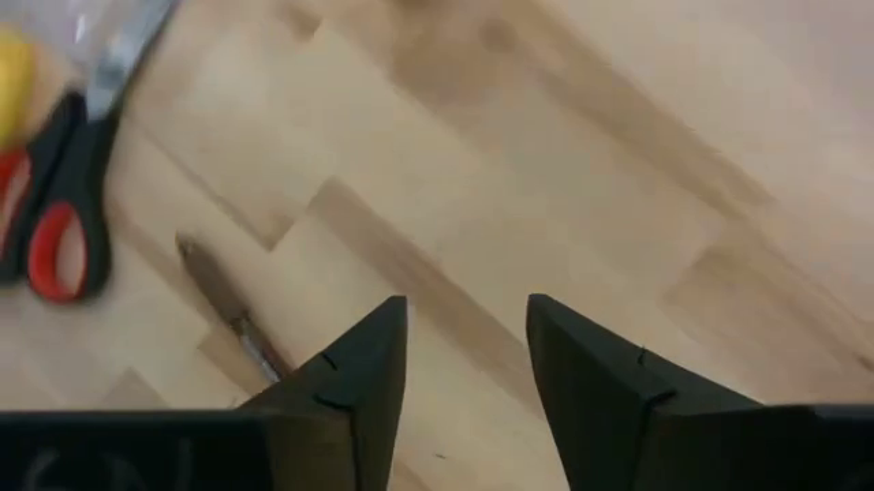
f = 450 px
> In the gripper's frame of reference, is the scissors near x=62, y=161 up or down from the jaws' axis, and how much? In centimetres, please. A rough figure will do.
The up/down offset of the scissors near x=62, y=161 from the tool axis, in gripper coordinates, is 2 cm up.
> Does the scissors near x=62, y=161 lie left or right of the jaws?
The lateral correction needed for the scissors near x=62, y=161 is to the left.
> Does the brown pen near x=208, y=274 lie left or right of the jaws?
The lateral correction needed for the brown pen near x=208, y=274 is to the left.
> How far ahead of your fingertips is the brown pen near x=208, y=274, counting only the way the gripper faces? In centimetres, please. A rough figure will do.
The approach depth from the fingertips to the brown pen near x=208, y=274 is about 8 cm.
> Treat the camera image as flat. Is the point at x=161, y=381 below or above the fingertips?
The point at x=161, y=381 appears below the fingertips in the camera image.
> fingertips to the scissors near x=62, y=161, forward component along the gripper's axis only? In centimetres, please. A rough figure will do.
Counting only the direction the gripper points, the scissors near x=62, y=161 is ahead of the jaw tips by 10 cm.
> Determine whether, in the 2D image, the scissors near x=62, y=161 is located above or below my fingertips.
The scissors near x=62, y=161 appears above the fingertips in the 2D image.
